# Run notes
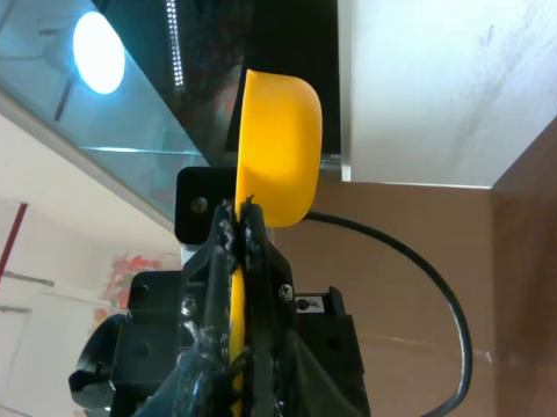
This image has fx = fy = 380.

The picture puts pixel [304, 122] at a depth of 14.6 cm.
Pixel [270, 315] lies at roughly 9.8 cm from the camera.
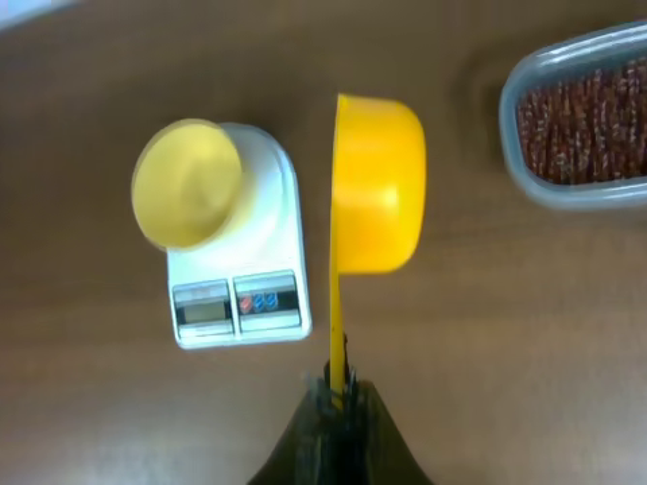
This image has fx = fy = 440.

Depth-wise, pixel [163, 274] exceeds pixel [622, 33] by 21.0 cm.
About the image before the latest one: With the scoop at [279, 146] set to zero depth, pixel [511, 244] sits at 70.0 cm.
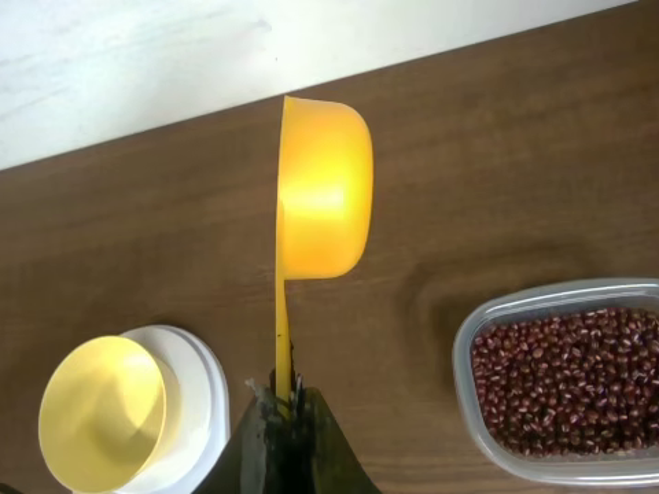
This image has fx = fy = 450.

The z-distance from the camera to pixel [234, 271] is 45.4 cm.
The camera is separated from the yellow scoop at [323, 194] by 10.9 cm.
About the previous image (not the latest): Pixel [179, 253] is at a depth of 47.1 cm.
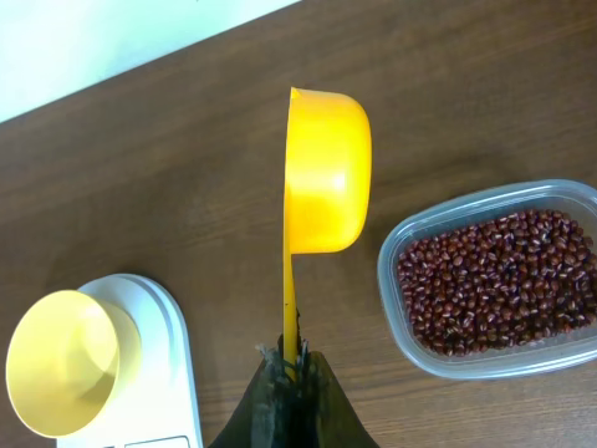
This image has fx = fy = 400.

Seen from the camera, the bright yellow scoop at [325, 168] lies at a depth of 11.0 cm.
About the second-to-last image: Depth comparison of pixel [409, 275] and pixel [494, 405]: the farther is pixel [409, 275].
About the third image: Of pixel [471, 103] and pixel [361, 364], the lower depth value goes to pixel [361, 364].
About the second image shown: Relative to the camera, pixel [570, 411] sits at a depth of 34.0 cm.
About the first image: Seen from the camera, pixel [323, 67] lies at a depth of 68.3 cm.
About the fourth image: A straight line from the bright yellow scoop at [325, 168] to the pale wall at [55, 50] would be 48.4 cm long.
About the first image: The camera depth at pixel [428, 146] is 87.7 cm.
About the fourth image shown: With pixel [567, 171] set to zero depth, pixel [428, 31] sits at 6.5 cm.
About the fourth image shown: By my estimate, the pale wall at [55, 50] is 45.7 cm from the camera.
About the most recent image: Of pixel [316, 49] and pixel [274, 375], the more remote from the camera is pixel [316, 49].
